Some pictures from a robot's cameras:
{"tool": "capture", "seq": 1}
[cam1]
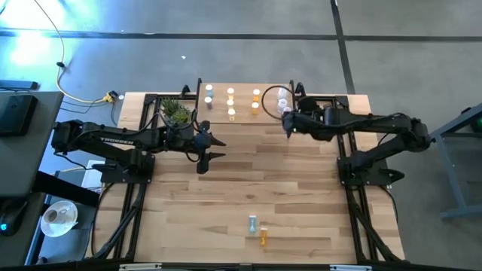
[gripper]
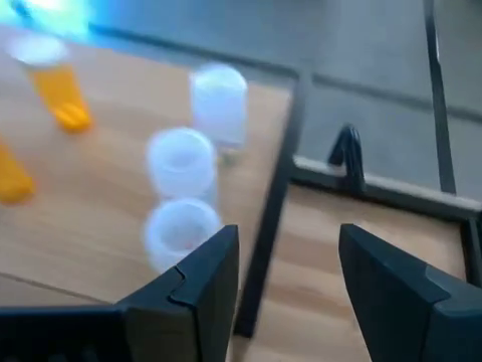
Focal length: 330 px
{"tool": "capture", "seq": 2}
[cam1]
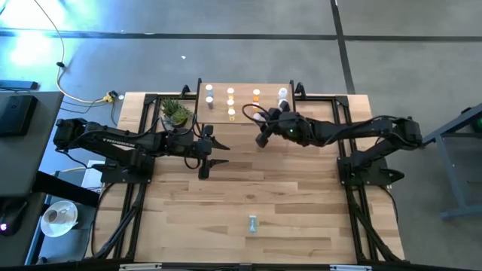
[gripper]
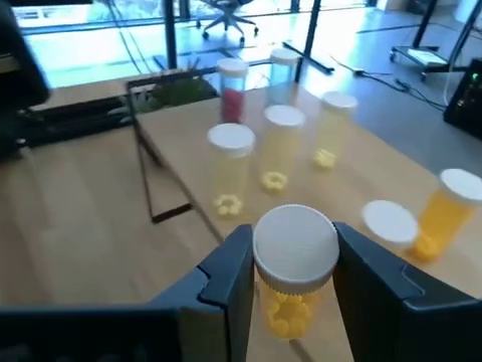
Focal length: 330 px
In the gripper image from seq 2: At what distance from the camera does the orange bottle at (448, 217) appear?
~0.18m
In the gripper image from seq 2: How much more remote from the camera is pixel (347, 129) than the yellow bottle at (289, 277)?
~0.16m
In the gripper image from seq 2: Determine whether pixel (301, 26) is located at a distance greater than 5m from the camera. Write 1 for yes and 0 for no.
0
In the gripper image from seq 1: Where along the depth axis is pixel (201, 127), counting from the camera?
~0.21m
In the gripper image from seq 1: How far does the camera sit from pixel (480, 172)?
~1.52m
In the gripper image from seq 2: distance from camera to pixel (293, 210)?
~0.10m
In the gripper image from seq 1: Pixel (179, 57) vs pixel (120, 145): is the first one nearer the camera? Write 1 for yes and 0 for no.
0
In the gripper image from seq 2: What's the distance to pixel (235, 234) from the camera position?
~0.10m
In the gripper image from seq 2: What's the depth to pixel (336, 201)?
~0.24m
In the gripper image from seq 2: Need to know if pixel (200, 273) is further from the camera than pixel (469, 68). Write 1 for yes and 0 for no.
0
